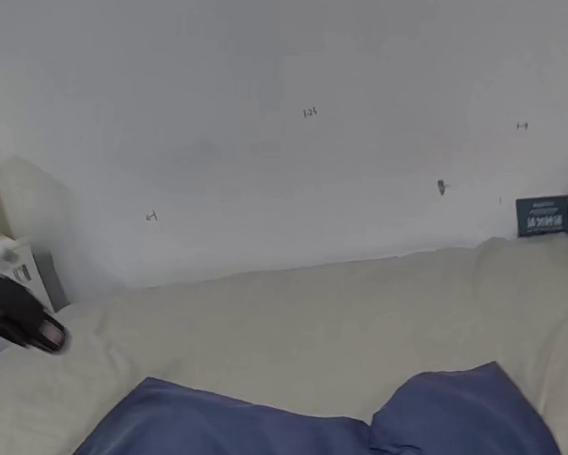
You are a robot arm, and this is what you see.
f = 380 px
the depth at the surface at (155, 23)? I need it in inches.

47.7in

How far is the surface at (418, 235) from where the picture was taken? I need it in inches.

44.2in

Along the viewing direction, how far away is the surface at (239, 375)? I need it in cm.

58.5cm

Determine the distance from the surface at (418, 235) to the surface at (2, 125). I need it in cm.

186.8cm

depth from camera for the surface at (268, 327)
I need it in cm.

75.5cm

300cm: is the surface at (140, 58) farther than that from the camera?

No

